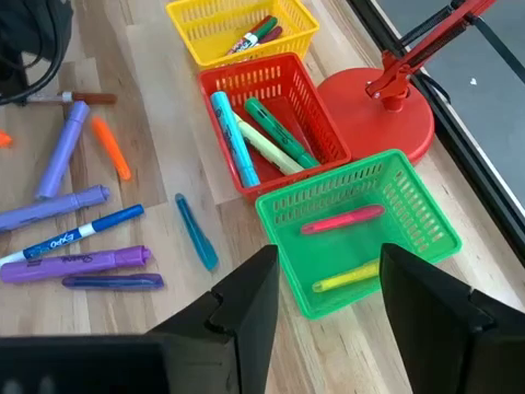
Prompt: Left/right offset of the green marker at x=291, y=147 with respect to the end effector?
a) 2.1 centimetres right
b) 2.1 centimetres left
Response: b) 2.1 centimetres left

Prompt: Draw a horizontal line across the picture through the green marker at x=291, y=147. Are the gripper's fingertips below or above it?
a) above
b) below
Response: b) below

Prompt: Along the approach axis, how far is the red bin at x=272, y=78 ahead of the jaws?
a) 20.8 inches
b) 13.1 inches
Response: b) 13.1 inches

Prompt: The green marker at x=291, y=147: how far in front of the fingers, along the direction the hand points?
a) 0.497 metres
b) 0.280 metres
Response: b) 0.280 metres

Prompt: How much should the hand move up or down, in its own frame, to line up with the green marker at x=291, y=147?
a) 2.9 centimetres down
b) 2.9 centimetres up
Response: a) 2.9 centimetres down

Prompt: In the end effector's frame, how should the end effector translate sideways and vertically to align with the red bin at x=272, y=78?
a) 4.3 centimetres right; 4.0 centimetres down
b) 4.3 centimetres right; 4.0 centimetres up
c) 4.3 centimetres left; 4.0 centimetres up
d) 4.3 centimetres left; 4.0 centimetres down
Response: c) 4.3 centimetres left; 4.0 centimetres up

